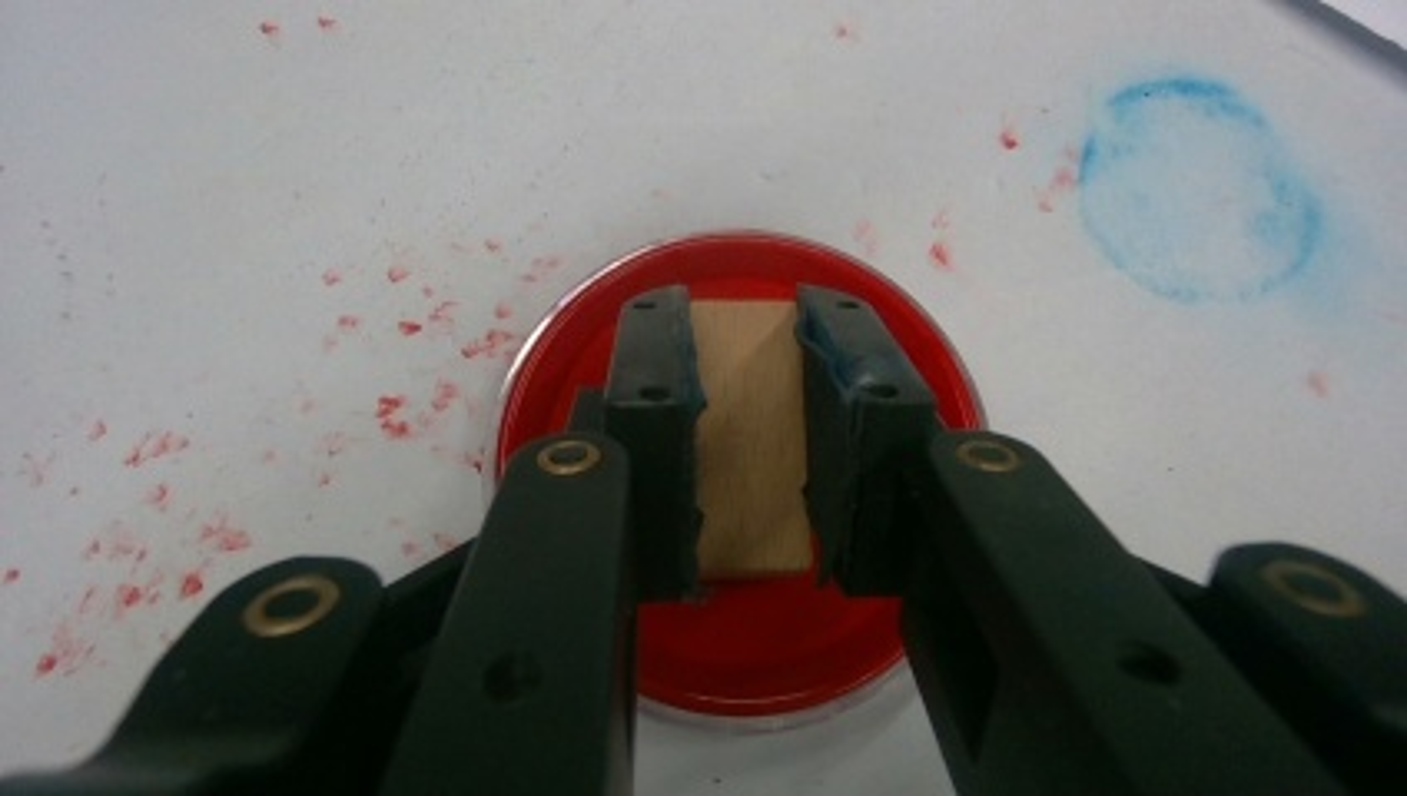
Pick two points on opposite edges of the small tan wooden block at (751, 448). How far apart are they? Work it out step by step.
Physical size ≈ 4.1 cm
Opposite edges: (747, 302), (755, 577)
Apparent size = sqrt((755 - 747)^2 + (577 - 302)^2) = 275 px
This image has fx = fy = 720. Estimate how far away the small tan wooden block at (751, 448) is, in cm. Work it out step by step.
Depth = focal length * physical size / apparent size = 720 * 4.1 / 275 = 10.7 cm
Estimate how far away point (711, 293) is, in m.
0.120
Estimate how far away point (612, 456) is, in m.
0.078
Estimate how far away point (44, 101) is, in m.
0.146
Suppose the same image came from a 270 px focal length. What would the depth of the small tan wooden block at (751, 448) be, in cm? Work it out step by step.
Depth = focal length * physical size / apparent size = 270 * 4.1 / 275 = 4.0 cm
